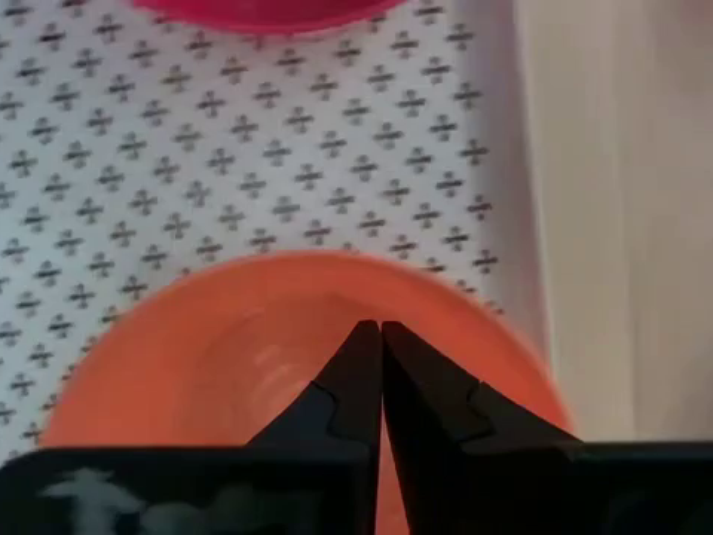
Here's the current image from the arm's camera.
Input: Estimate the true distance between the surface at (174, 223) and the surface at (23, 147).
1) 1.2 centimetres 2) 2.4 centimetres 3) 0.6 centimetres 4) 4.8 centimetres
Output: 4
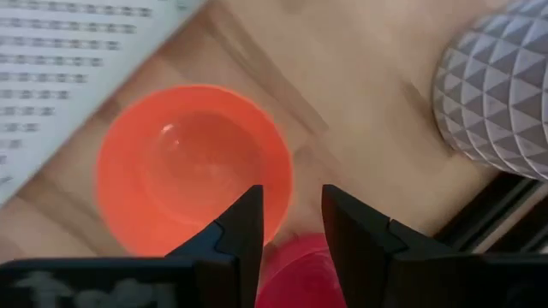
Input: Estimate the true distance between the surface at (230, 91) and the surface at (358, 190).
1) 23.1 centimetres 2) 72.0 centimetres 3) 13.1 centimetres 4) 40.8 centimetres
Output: 3
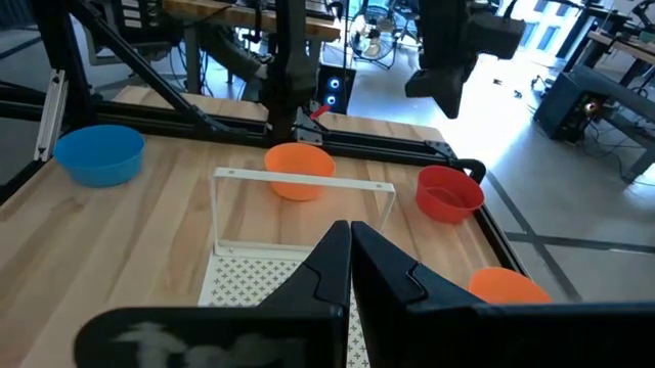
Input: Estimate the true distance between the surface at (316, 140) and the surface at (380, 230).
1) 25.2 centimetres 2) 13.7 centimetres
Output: 1
